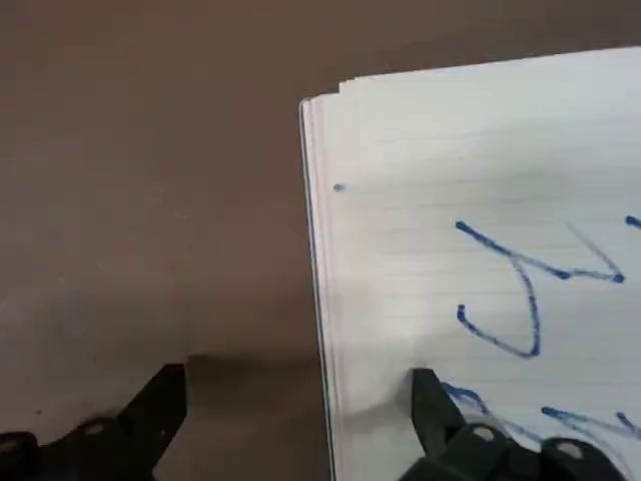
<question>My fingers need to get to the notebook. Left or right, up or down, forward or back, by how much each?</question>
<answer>Right: 61mm, up: 71mm, back: 12mm</answer>
